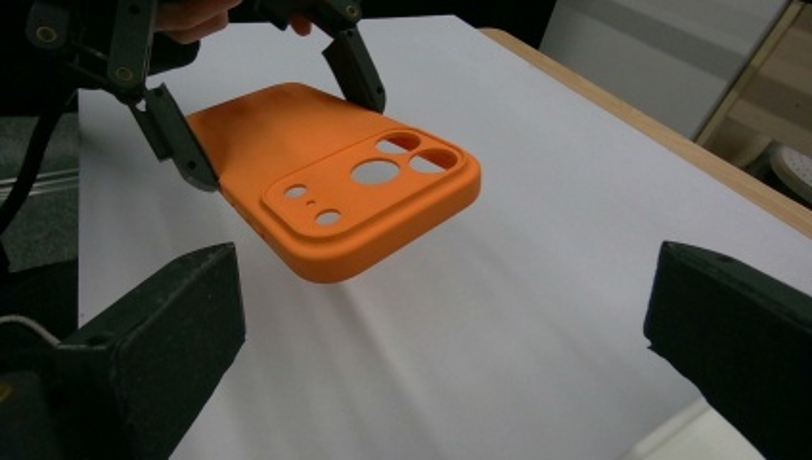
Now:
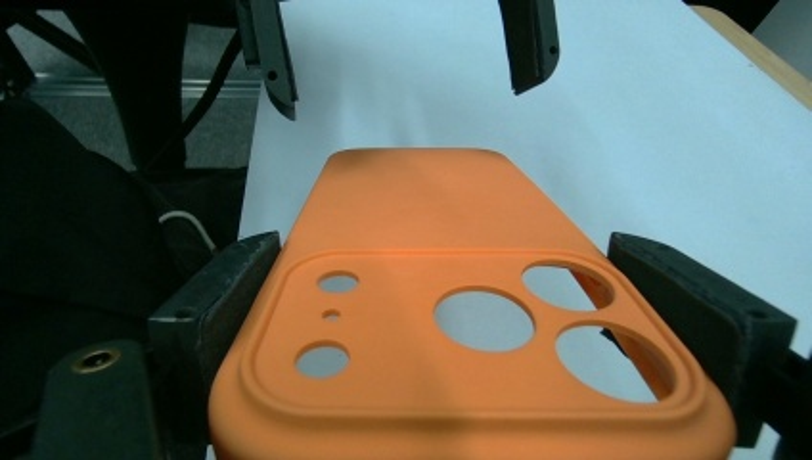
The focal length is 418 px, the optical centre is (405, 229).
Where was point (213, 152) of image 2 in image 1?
[52, 253]
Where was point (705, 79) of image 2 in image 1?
[500, 82]
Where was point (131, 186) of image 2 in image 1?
out of view
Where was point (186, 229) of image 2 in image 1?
[17, 332]
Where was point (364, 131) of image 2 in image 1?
hidden
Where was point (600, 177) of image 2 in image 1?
hidden
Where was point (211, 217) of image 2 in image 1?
[51, 313]
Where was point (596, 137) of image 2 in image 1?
hidden
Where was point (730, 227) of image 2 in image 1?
[541, 191]
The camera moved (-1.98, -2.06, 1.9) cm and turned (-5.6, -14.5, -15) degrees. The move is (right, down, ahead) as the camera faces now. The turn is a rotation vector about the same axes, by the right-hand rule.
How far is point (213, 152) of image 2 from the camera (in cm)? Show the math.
Same point in image 1: (52, 253)
Lens distortion: small
Corrected for the turn = (52, 253) rotated by (5.6, 14.5, 15) degrees = (211, 145)
Disparity in y = 145 - 152 = -7 px, too small to triangulate
Depth ≈ 113.9 cm
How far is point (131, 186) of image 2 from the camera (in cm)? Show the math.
Same point in image 1: out of view, so can't triangulate
Depth ≈ 29.7 cm
